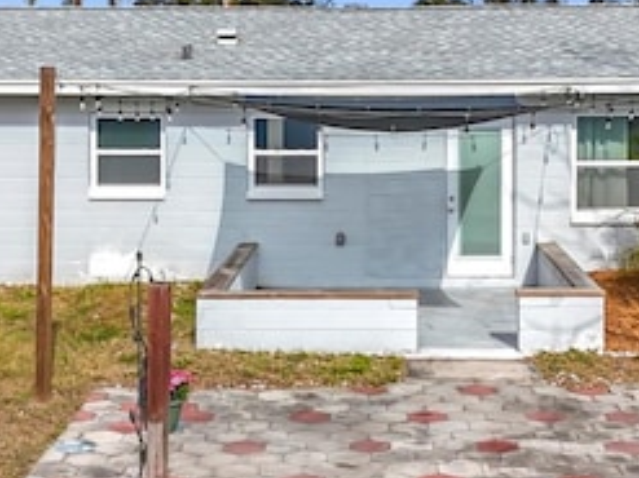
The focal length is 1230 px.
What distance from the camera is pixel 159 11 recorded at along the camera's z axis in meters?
17.7

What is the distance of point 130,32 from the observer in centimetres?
1658

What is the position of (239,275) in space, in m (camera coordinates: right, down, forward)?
(-0.79, 0.36, 12.16)

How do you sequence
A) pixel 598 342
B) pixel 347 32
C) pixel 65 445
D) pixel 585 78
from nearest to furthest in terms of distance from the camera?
pixel 65 445 → pixel 598 342 → pixel 585 78 → pixel 347 32

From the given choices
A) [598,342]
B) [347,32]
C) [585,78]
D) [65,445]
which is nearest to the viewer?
[65,445]

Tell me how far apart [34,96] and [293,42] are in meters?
3.45

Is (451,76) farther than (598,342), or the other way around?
(451,76)

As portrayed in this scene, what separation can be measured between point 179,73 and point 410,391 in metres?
6.40

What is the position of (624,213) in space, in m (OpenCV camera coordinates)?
(3.53, -0.29, 14.24)

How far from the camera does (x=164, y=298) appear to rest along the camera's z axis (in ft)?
16.1

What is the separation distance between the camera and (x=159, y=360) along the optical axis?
4761 mm

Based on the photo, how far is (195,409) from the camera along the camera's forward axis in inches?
347

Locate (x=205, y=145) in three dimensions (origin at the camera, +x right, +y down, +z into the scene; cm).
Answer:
(-133, -108, 1447)

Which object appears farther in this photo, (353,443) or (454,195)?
(454,195)

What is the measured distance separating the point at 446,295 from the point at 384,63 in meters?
3.04

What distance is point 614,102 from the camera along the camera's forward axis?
1385cm

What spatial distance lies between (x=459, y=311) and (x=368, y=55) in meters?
4.05

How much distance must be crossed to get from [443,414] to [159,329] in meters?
4.21

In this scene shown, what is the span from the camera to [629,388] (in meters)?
9.40

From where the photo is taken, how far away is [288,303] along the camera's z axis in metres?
10.7

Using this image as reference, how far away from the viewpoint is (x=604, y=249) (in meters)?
14.2

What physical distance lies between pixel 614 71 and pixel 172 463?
28.0 feet
